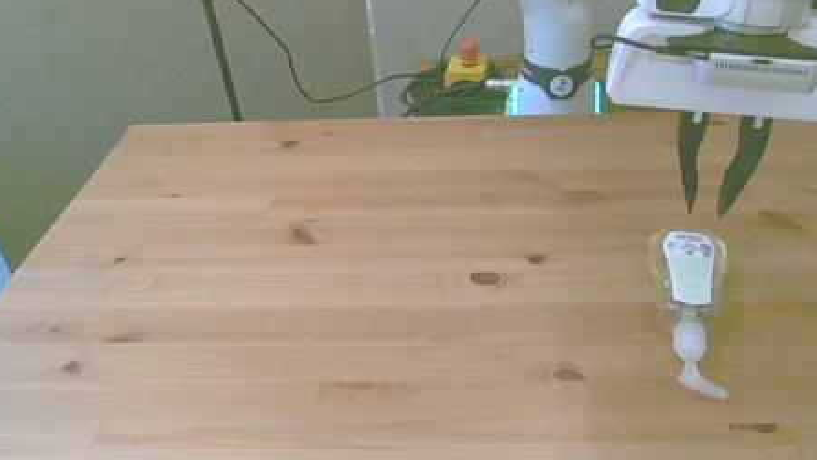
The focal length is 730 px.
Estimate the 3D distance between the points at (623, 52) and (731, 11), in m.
0.083
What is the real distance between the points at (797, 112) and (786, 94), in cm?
1.9
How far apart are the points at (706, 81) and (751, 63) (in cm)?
3.6
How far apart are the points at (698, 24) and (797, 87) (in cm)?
9.6
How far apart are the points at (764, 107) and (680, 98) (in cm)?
6.5
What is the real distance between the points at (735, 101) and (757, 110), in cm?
1.9
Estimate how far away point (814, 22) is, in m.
0.541
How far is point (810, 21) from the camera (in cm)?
54.5
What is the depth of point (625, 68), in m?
0.572
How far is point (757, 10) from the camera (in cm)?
51.3
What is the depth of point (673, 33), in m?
0.552
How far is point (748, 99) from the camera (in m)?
0.568
